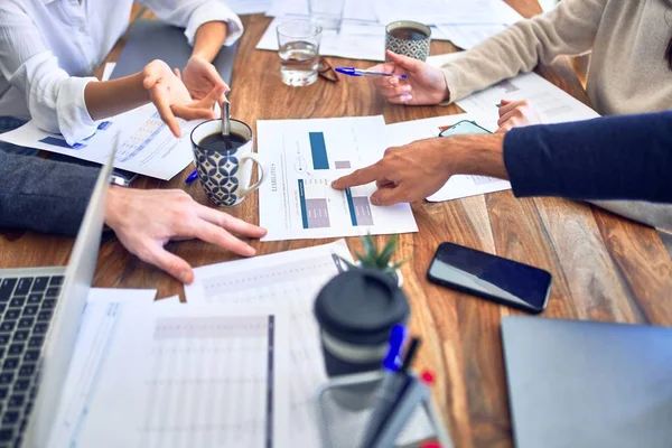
How long would a straight line from the blue pen at 365,73 to the bar chart document at 315,175 be?
=> 24.9 centimeters.
How far away from the viewer does the travel mug with black lid at 358,319 sit?
=> 79.4 centimeters.
Tell me which of the blue pen at 365,73 and the ceramic mug with blue pattern at 226,164 is more distant from the lens.
=> The blue pen.
From the camera's viewpoint, is the bar chart document at 315,175 closer in than the smartphone at 491,277? Reply YES or NO.
=> NO.
Checking: how far is the travel mug with black lid at 358,319 from the ceramic mug with blue pattern at 226,164?
=> 32.7 centimeters.
Measure how far the printed document at 180,379 and the smartphone at 491,277 are from each other.
=> 35.9 centimeters.
Is it the case that the spot at pixel 84,8 lies farther from the camera than the printed document at 180,379? Reply YES or NO.
=> YES.
Can you tell how far the spot at pixel 12,279 is from the camera?
=> 96.6 centimeters.
